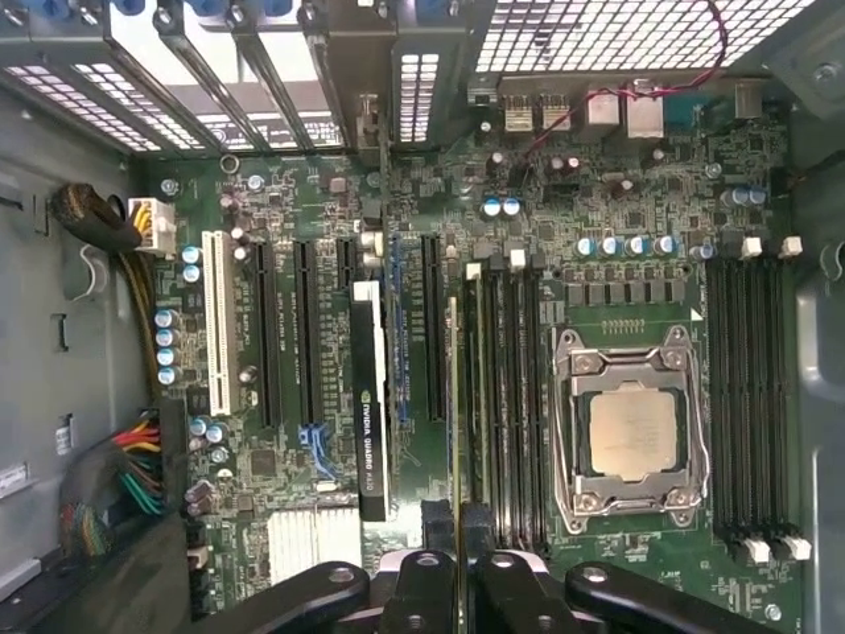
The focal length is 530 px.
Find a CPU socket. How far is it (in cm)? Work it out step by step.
Position in the image: (629, 449)
Edges: (625, 349), (632, 513)
Span in pixels = √((632 − 625)² + (513 − 349)²) = 164 px
Physical span ≈ 8.2 cm
Distance = focal length × physical span / span in pixels = 530 × 8.2 / 164 = 26.5 cm
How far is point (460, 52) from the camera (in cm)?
16.1
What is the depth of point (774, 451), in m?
0.262
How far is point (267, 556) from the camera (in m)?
0.258
